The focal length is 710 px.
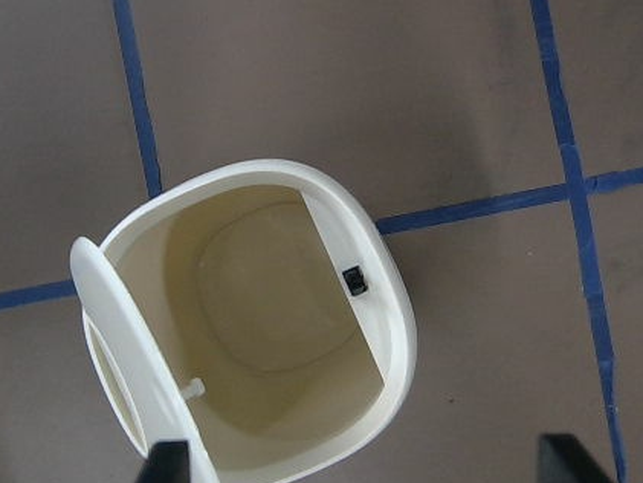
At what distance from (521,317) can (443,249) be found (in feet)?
0.195

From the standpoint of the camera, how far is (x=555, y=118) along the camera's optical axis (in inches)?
15.90

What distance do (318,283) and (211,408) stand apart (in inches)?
3.70

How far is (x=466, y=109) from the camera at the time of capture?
1.334ft

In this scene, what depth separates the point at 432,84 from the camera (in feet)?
1.333

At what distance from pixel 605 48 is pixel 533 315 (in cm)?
15.9

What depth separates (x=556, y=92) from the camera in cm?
40.3

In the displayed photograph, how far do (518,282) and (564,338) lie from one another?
4.2 cm

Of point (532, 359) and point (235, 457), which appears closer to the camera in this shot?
point (235, 457)

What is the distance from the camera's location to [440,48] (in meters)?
0.404

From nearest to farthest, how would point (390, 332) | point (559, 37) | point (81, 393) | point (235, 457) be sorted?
point (390, 332) → point (235, 457) → point (559, 37) → point (81, 393)

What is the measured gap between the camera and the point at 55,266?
1.410 feet

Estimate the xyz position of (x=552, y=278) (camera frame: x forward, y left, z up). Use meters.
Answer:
(0.412, -0.134, -0.022)

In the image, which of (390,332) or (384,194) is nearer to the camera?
(390,332)

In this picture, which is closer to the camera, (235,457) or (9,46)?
(235,457)

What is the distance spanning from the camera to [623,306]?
0.411 m

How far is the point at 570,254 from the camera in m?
0.410

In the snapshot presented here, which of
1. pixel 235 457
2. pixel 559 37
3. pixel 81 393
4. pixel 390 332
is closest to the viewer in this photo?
pixel 390 332

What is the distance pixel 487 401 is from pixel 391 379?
151mm

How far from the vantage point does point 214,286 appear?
42.1 centimetres

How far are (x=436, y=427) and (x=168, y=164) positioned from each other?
8.75 inches

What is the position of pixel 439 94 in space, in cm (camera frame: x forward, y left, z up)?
(40.7, -6.8, 8.6)

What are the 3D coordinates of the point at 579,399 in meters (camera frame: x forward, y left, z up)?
(0.417, -0.150, -0.092)
